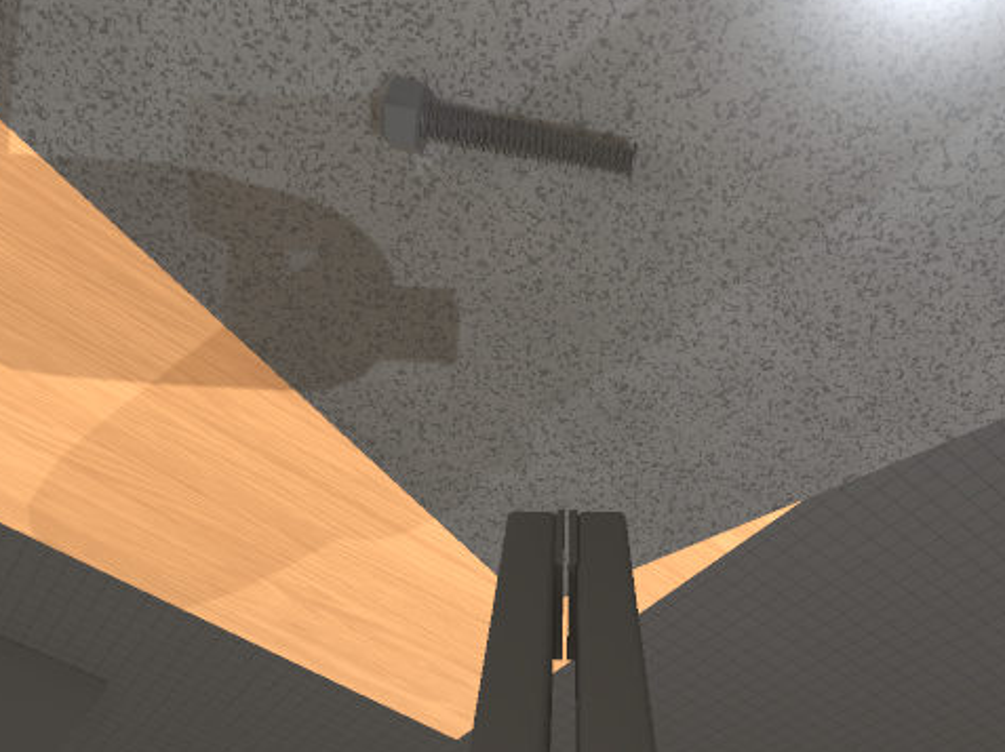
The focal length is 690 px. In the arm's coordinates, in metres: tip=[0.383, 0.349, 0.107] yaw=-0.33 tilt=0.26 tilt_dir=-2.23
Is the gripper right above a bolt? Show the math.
Bolt: pixel (491, 133)
Spot straight below the gripper: (599, 287)
Offset right in the image ~ -0.034 m
Offset up in the image ~ 0.056 m
Image right, in the arm's axes = (cos(yaw), sin(yaw)) = (cos(-0.33), sin(-0.33)) = (0.946, -0.324)
Image up, in the arm's axes = (-sin(yaw), cos(yaw)) = (0.324, 0.946)
Move = offset right * image right + offset up * image up = -0.034 * (0.946, -0.324) + 0.056 * (0.324, 0.946) = (-0.014, 0.064) m
Target = tip + move = (0.383, 0.349) + (-0.014, 0.064) = (0.369, 0.413) m
Distance to move = sqrt((-0.014)**2 + 0.064**2) = 0.066 m
Lined up (within 0.02 m)? 0.066 >= 0.02, so no
